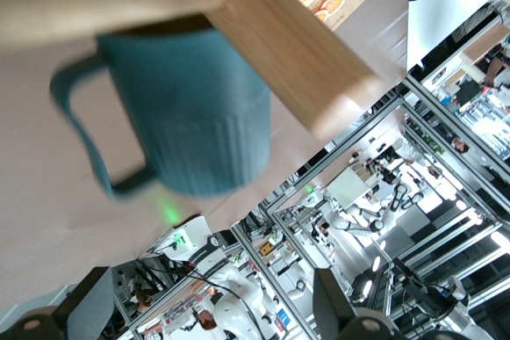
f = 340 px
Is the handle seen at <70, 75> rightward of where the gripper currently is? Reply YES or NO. NO
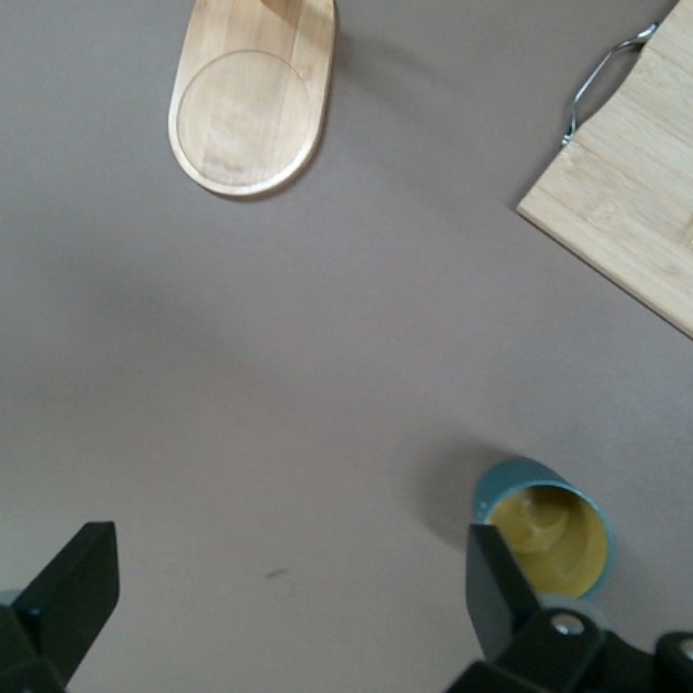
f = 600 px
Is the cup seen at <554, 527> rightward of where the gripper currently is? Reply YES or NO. YES
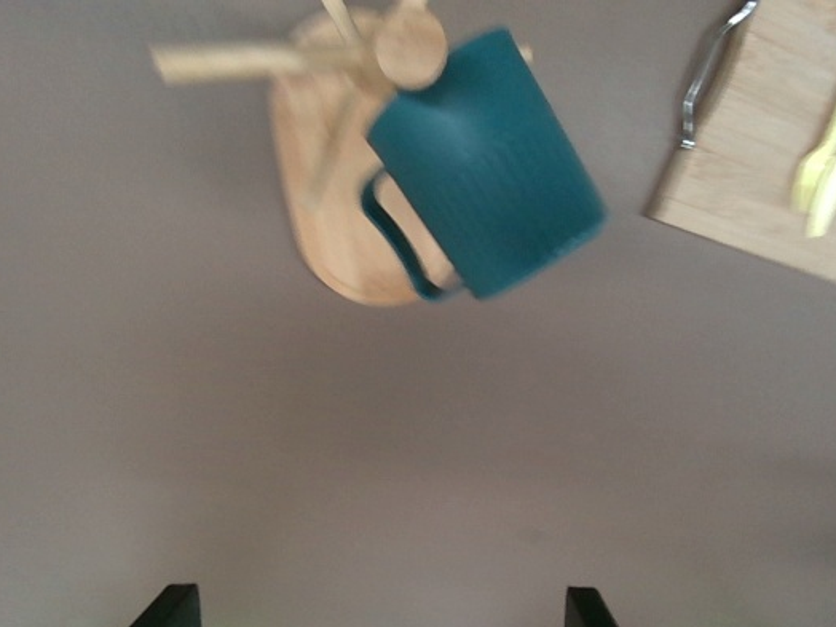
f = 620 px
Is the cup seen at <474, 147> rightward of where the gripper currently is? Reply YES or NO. YES
